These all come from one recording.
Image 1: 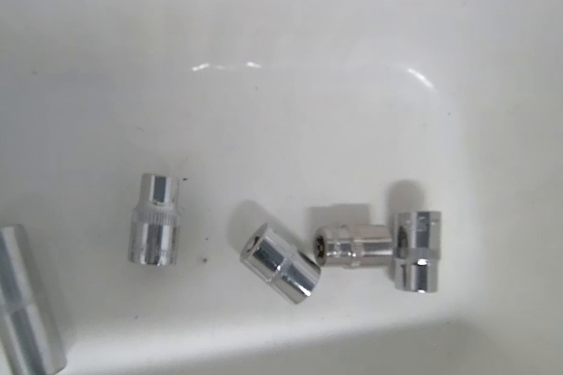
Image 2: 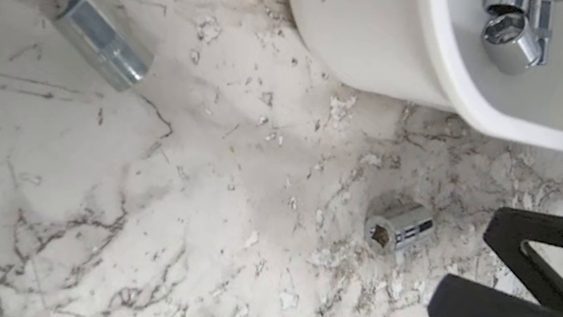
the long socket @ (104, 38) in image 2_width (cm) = 1.4
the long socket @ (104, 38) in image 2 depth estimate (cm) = 13.4
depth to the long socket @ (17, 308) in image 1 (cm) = 13.4
